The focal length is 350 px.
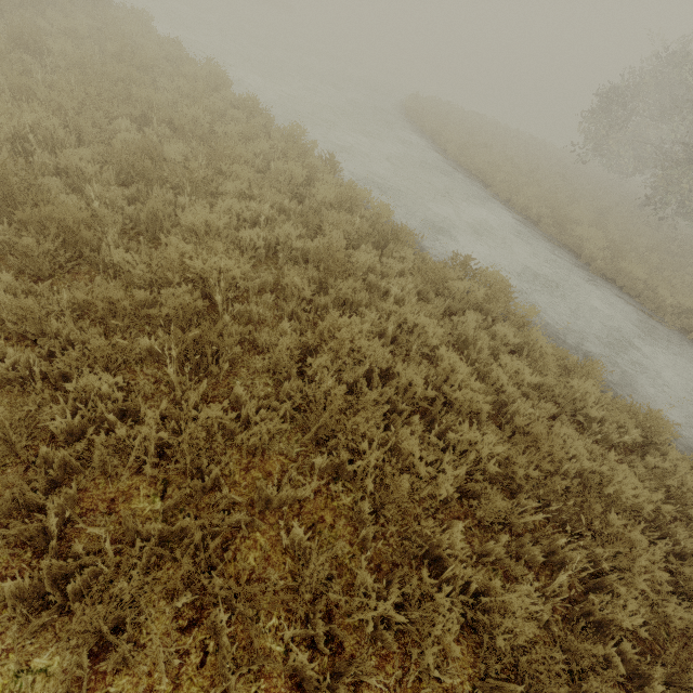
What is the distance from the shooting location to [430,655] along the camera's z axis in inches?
91.4

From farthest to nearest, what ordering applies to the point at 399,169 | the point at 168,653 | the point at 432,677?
the point at 399,169 > the point at 432,677 > the point at 168,653

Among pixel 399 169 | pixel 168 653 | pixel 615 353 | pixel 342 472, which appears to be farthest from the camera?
pixel 399 169

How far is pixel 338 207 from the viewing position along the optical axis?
23.1ft

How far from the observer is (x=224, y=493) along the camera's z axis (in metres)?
2.87

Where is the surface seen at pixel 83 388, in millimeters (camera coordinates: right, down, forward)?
(-2161, 343, 2852)

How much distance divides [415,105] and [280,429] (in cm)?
2193

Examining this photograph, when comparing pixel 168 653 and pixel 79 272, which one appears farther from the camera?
pixel 79 272

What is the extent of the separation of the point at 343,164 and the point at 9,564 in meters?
10.7

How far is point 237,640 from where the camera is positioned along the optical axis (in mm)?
2365

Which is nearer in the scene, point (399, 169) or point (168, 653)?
point (168, 653)

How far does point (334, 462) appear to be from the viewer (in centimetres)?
330

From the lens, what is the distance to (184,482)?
2920mm

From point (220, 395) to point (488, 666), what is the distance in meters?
3.15

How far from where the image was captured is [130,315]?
3.56 metres

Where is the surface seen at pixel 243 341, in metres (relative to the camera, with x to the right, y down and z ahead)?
(-1.25, -0.06, 4.18)

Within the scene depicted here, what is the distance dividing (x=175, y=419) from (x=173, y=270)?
2.13 metres

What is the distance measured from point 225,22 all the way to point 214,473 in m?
30.0

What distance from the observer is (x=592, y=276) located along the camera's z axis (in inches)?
419

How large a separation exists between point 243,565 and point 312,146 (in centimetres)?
947

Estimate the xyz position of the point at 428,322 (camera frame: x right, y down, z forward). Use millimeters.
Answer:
(1127, -336, 4777)

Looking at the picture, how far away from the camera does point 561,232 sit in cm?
1239

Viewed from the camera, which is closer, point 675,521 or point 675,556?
point 675,556
